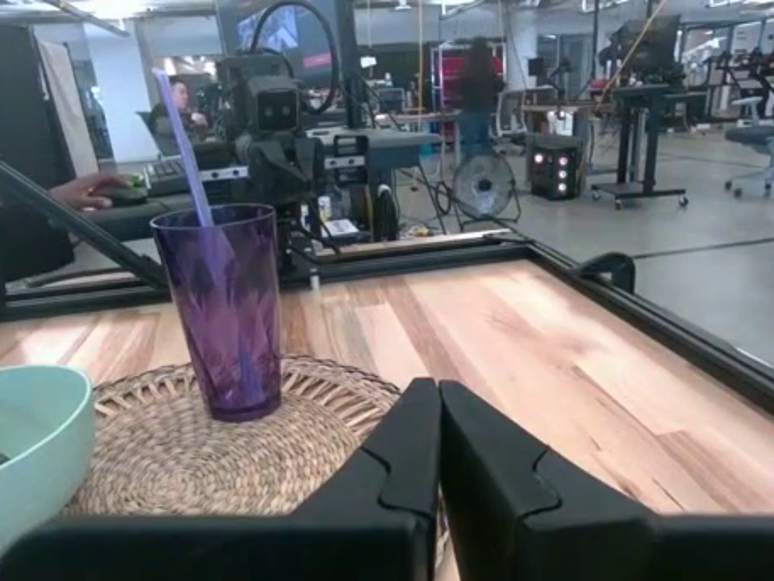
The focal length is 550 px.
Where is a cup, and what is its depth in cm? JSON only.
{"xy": [221, 254], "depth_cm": 37.5}
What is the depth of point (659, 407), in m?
0.413
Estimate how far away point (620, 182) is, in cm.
498.6
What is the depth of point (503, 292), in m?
0.680
